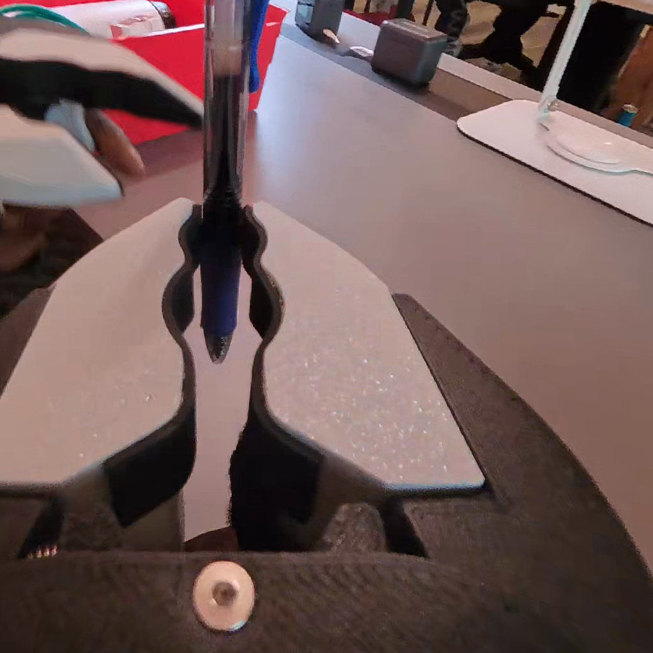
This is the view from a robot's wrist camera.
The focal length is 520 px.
> Let me know the depth of the spot at pixel [143, 275]. Answer in inches.
Roughly 3.7 inches.
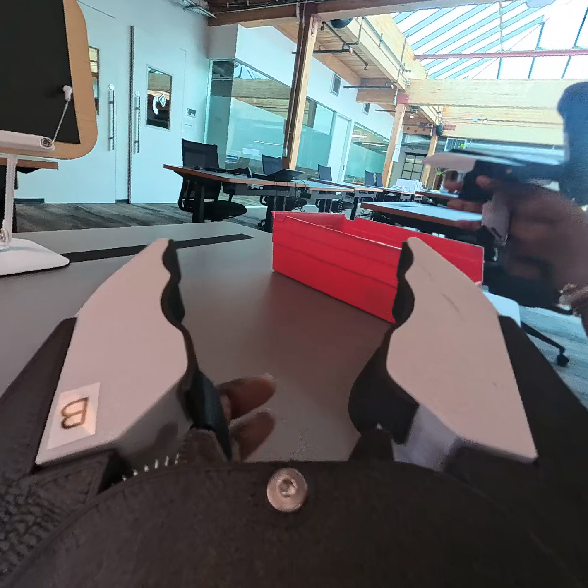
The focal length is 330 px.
> Let me know the depth of the red bin at [344, 259]. Answer in inches.
Roughly 18.4 inches.
